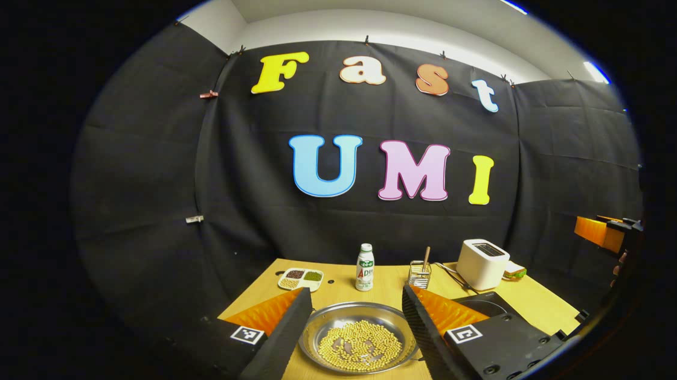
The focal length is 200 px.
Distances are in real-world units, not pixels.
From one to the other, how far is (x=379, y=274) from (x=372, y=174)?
503 millimetres

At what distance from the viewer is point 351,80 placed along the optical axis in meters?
0.831

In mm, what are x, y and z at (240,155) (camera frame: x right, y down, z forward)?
(-486, -197, 852)

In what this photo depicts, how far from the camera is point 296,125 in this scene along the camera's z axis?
0.853 meters

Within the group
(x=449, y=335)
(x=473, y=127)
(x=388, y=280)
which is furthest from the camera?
(x=473, y=127)

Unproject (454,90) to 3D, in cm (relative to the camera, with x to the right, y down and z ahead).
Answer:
(62.3, -64.7, 80.0)

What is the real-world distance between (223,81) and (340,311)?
1376 millimetres

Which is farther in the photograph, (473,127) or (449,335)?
(473,127)

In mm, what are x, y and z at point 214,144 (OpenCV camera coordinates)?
(-662, -280, 846)

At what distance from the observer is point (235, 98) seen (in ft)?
2.757

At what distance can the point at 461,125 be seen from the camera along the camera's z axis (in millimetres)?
814

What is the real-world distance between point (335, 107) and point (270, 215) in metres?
0.648

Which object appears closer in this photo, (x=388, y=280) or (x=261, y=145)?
(x=388, y=280)

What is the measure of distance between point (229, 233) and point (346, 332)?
0.747 m

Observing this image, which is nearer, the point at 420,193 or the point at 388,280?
the point at 388,280

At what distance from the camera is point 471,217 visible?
850 mm

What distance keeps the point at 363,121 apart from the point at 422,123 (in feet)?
0.944

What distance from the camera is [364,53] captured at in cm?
82.4

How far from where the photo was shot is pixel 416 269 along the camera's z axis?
61.2cm

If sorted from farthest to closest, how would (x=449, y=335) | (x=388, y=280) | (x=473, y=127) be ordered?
(x=473, y=127) > (x=388, y=280) > (x=449, y=335)

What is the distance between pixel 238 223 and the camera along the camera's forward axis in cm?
85.1

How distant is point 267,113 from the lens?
2.790ft

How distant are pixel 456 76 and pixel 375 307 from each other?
133.5 cm
